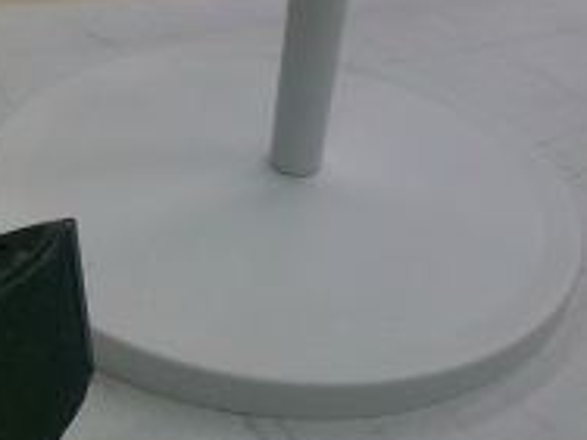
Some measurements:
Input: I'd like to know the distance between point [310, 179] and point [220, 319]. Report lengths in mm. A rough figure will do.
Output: 79
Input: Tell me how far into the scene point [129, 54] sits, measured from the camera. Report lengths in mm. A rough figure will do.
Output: 341
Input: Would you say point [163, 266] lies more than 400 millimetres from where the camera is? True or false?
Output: False.
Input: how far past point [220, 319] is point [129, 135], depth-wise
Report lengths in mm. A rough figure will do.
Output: 73
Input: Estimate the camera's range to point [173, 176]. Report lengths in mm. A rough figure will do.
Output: 237
